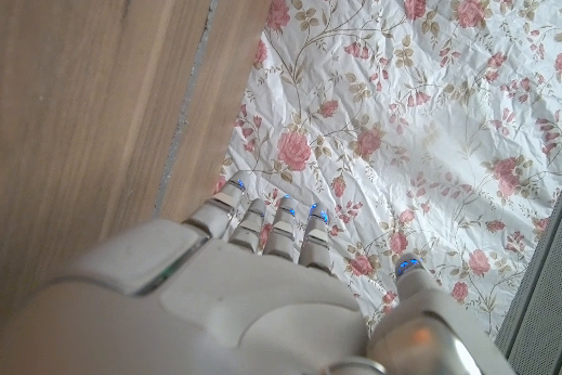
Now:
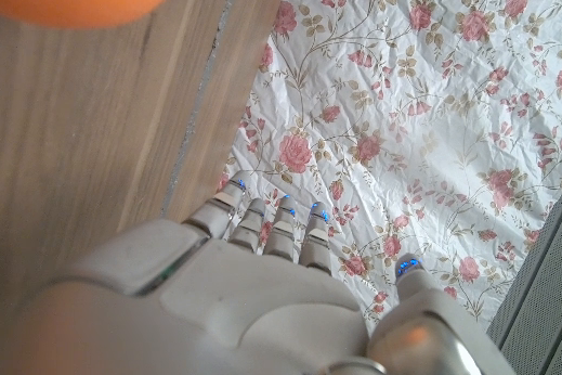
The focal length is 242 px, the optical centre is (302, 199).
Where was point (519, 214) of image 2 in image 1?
[526, 202]
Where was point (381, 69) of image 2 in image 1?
[378, 61]
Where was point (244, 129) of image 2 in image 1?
[240, 128]
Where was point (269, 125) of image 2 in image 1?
[265, 122]
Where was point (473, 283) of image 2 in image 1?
[484, 277]
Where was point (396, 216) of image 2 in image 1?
[401, 211]
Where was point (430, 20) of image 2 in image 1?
[425, 8]
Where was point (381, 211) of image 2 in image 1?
[386, 207]
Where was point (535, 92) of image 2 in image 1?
[535, 76]
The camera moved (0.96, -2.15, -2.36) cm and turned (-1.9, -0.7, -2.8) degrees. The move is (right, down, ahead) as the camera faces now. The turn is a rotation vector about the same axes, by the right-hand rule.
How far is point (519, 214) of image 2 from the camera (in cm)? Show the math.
Match in image 1: (526, 202)
Lens distortion: small
Corrected for the turn = (526, 202) rotated by (1.9, 0.7, 2.8) degrees = (531, 205)
Shift in x = 531 - 519 = 12 px
Pixels from centre = 531 - 302 = 229 px
Depth = (focal length * move right - pixels from centre * move ahead) / shift = (242 * 0.96 - 229 * (-2.36)) / 12 = (232.32 - (-540.44)) / 12 = 772.76 / 12 = 64.4 cm
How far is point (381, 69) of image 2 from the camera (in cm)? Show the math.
Match in image 1: (378, 61)
Lens distortion: small, but non-square pixels can throw off triangulation
Depth by eye ~ 54.8 cm
